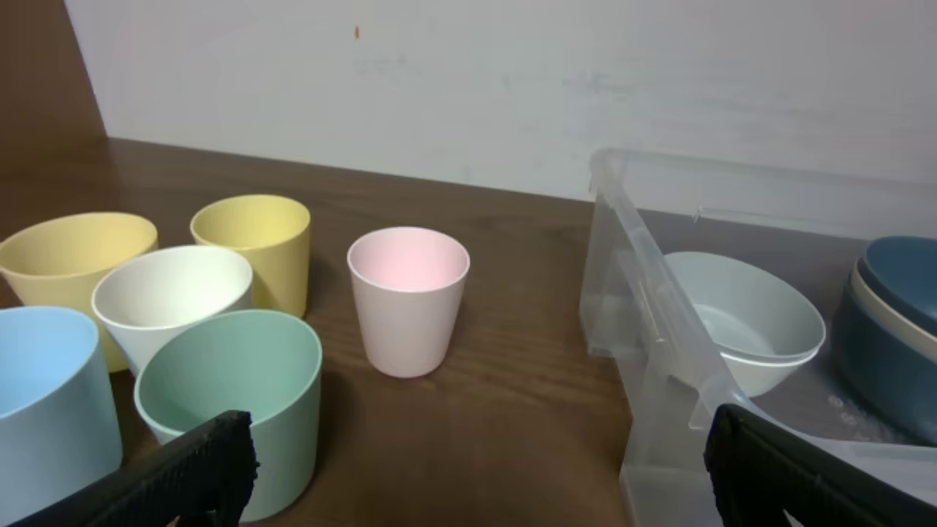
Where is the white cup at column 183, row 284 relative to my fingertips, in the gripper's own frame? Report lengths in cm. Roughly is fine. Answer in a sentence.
The hand-frame displacement from the fingertips to the white cup at column 183, row 284 is 18cm left, 7cm down and 18cm forward.

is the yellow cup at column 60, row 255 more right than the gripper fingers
No.

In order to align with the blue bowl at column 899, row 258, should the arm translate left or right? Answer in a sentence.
The side of the gripper that the blue bowl at column 899, row 258 is on is the right.

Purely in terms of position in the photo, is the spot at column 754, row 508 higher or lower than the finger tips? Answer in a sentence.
The spot at column 754, row 508 is lower in the photo.

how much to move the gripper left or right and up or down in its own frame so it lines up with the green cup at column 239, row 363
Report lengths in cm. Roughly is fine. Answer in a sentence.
To line the gripper up with the green cup at column 239, row 363 in its own frame, it should move 12cm left and 9cm down.

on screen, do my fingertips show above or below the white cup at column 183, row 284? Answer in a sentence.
In the camera image, the fingertips are below the white cup at column 183, row 284.

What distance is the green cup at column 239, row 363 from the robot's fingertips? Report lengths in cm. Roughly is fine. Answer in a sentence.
The gap between the jaw tips and the green cup at column 239, row 363 is about 20cm.

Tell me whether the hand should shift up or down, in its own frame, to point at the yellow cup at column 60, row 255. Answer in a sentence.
To aim directly at the yellow cup at column 60, row 255, the end effector must shift, in its own frame, down.

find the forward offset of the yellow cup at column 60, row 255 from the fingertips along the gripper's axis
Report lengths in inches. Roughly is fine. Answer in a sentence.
The gripper's remaining advance to be level with the yellow cup at column 60, row 255 is 8in.

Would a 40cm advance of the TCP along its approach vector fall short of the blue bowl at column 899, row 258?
No.

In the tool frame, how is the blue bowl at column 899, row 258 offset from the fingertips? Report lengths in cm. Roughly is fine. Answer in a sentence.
Using the gripper's own axes, the move from the fingertips to the blue bowl at column 899, row 258 is 31cm right, 7cm down and 23cm forward.

